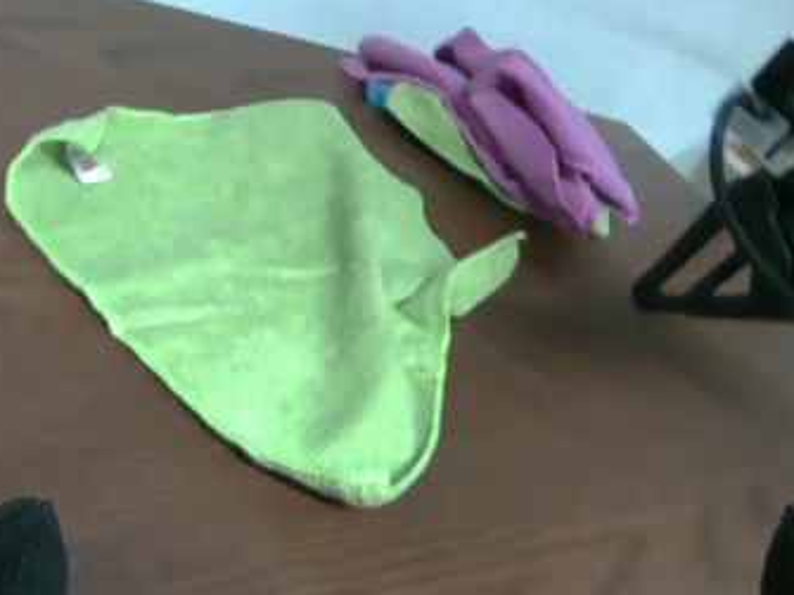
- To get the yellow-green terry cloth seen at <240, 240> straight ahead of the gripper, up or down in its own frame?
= down
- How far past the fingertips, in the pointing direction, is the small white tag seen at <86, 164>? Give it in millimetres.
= 325
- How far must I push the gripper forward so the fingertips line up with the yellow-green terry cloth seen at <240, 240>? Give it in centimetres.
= 33.0
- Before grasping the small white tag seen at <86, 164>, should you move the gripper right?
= Nope.
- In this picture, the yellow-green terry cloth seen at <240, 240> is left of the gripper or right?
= left
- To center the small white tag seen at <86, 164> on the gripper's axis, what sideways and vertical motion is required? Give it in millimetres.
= left: 172 / down: 60
